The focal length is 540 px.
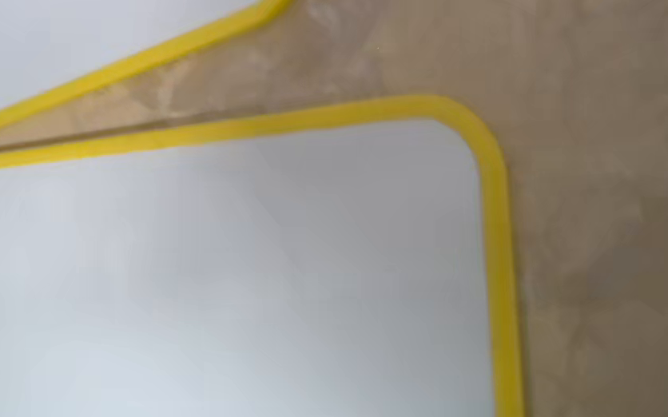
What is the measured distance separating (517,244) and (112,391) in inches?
5.48

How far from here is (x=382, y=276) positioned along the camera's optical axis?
15.0 cm

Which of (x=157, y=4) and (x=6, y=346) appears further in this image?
(x=6, y=346)

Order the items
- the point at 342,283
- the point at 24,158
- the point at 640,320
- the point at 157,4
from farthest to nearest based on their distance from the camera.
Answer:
the point at 24,158 > the point at 157,4 > the point at 342,283 > the point at 640,320

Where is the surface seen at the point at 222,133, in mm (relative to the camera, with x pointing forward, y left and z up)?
(170, 37, 23)

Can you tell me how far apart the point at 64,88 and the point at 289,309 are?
0.123m

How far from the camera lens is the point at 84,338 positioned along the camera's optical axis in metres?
0.190

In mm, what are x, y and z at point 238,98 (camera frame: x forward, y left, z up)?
(168, 31, 33)

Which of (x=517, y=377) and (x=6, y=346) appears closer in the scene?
(x=517, y=377)

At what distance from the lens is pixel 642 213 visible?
12.9 cm

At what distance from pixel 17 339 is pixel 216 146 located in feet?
0.384

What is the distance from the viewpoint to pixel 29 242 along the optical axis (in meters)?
0.203

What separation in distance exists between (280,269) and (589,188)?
8.1cm

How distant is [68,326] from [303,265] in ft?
0.330

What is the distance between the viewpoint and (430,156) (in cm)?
14.5

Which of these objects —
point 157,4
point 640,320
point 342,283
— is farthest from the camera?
point 157,4

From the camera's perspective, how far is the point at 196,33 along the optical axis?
172 millimetres

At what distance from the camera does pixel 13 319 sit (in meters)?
0.205

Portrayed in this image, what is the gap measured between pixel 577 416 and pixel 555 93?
2.67 inches

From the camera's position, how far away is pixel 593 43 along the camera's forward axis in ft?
0.435

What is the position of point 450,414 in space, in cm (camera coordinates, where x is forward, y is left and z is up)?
(14.3, -2.7, -4.6)

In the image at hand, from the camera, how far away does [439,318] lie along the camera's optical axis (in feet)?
0.473

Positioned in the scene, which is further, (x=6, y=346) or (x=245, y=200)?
(x=6, y=346)
